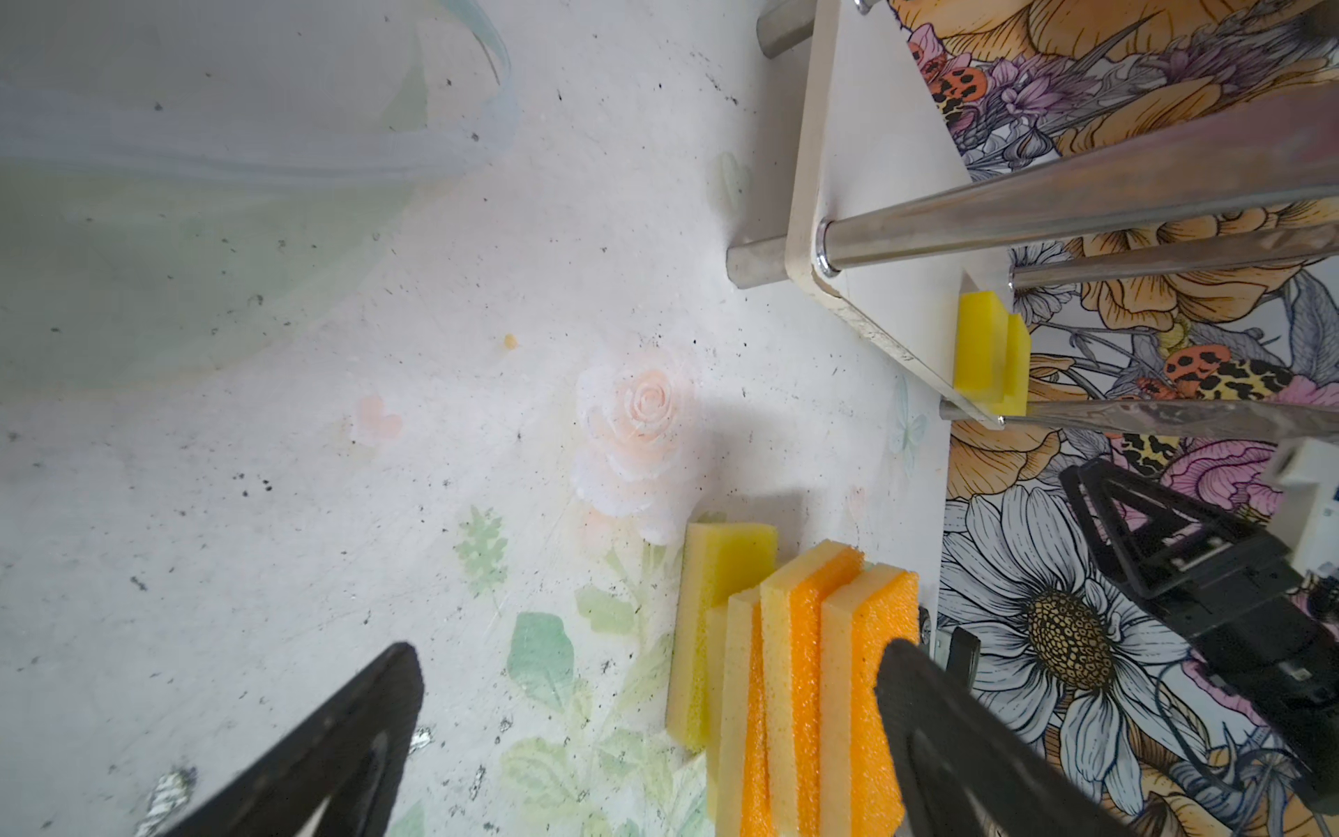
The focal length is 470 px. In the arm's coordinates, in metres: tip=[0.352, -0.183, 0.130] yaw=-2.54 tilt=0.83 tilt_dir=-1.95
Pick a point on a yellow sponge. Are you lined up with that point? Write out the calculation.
Yellow sponge: at (727, 550)
Spot straight below the gripper: (447, 530)
Error right in the image ≈ 0.151 m
Error up in the image ≈ -0.038 m
Image right, in the arm's axes = (cos(yaw), sin(yaw)) = (cos(-2.54), sin(-2.54)) = (-0.824, -0.566)
Image up, in the arm's axes = (-sin(yaw), cos(yaw)) = (0.566, -0.824)
Move = error right × image right + error up × image up = 0.151 × (-0.824, -0.566) + (-0.038) × (0.566, -0.824) = (-0.146, -0.054) m
Goal = tip + move = (0.352, -0.183) + (-0.146, -0.054) = (0.206, -0.237) m
Distance to move = √((-0.146)² + (-0.054)²) = 0.156 m
Lined up (within 0.02 m)? 0.156 ≥ 0.02, so no
